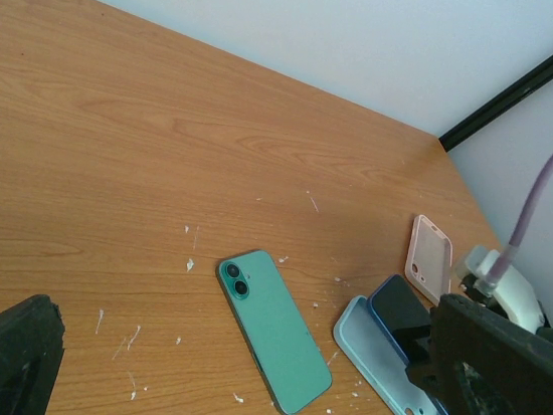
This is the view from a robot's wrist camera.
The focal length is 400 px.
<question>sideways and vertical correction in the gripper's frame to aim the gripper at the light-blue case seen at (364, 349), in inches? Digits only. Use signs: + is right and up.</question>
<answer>5.1, -10.9</answer>
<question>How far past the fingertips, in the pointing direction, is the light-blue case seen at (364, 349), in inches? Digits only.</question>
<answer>9.2</answer>
